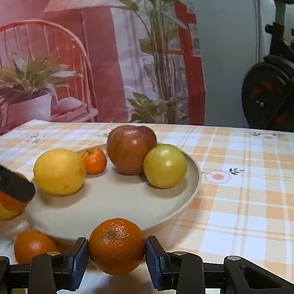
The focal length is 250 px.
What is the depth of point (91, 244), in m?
0.138
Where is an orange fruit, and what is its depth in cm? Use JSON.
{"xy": [33, 244], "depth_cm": 18.6}
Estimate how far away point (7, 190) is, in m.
0.185
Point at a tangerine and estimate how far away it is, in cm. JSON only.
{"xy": [117, 246], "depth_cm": 13.0}
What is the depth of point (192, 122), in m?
1.020
